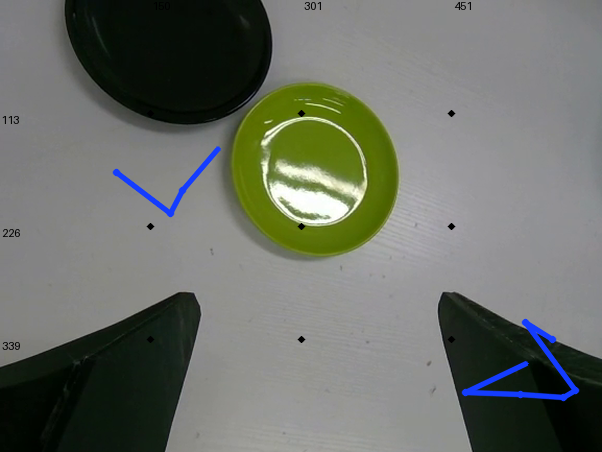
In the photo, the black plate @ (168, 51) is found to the left of the gripper.
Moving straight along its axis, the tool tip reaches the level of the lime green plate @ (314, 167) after 20.8 cm.
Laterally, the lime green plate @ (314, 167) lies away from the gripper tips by 0.9 cm left.
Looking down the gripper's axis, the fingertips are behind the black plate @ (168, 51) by 24.7 cm.
